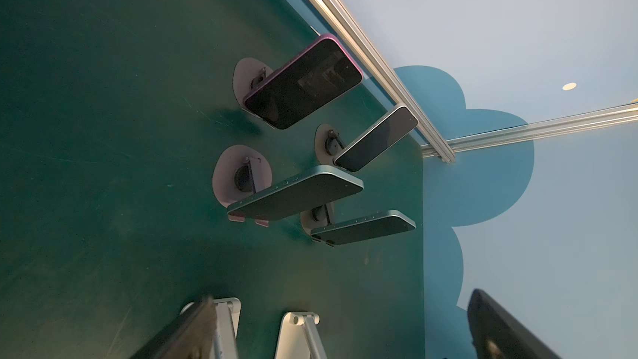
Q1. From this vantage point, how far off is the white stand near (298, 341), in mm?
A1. Around 346 millimetres.

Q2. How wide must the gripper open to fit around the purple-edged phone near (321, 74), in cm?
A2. Around 6.7 centimetres.

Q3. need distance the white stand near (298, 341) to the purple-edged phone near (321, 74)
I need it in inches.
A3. Around 13.1 inches.

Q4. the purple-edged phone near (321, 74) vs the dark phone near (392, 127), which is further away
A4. The dark phone.

